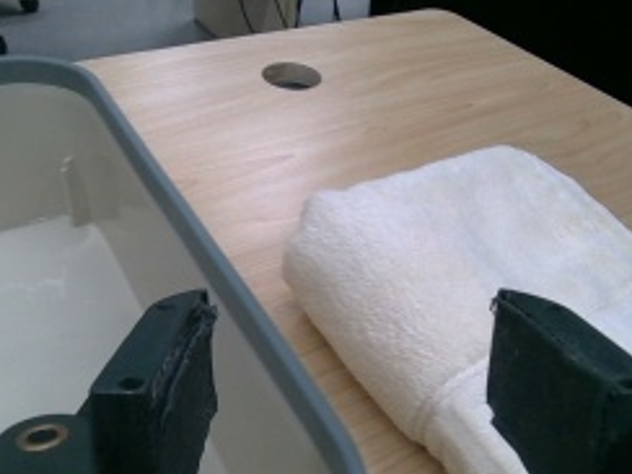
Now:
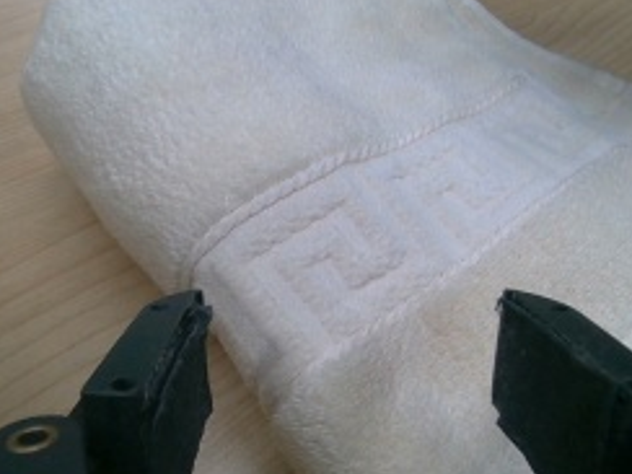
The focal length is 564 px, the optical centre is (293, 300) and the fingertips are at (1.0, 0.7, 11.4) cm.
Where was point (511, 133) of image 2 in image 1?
out of view
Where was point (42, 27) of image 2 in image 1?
[309, 215]
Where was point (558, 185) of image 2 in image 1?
out of view
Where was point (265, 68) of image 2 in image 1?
[474, 264]
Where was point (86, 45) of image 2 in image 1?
[349, 236]
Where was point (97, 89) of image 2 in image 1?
[357, 268]
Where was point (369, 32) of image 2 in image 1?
[530, 231]
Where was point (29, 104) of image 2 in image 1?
[291, 267]
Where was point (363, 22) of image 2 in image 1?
[526, 223]
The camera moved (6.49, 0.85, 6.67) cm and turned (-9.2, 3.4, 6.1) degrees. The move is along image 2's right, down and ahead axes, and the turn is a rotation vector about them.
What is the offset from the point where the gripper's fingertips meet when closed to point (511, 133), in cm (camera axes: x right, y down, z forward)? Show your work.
Match in image 1: out of view, so can't triangulate
Estimated depth ≈ 17.8 cm
Right of the camera = (x - centre x) * depth / focal length = (511 - 293) * 17.8 / 564 = 6.9 cm
Down from the camera = (y - centre y) * depth / focal length = (133 - 300) * 17.8 / 564 = -5.3 cm
Offset = (right, down, depth) - fingertips = (6.9, -5.3, 17.8) - (1.0, 0.7, 11.4) = (5.9, -6.0, 6.4) cm
Would the fingertips close on that exact spot? no
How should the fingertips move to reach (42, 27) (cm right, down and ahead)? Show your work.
Match in image 1: (309, 215)
Lens distortion: small
With the camera's turn undone = (309, 215) rotated by (9.2, -3.4, -6.1) degrees = (261, 120)
Disparity in x = 261 - 42 = 219 px
Pixels from centre = 261 - 293 = -32 px
Depth = (focal length * move right - pixels from centre * move ahead) / disparity = (564 * 6.49 - (-32) * 6.67) / 219 = (3660.36 - (-213.44)) / 219 = 3873.8 / 219 = 17.7 cm
Right of the camera = (x - centre x) * depth / focal length = (42 - 293) * 17.7 / 564 = -7.9 cm
Down from the camera = (y - centre y) * depth / focal length = (27 - 300) * 17.7 / 564 = -8.6 cm
Offset = (right, down, depth) - fingertips = (-7.9, -8.6, 17.7) - (1.0, 0.7, 11.4) = (-8.9, -9.3, 6.3) cm
Would the fingertips close on that exact spot? no
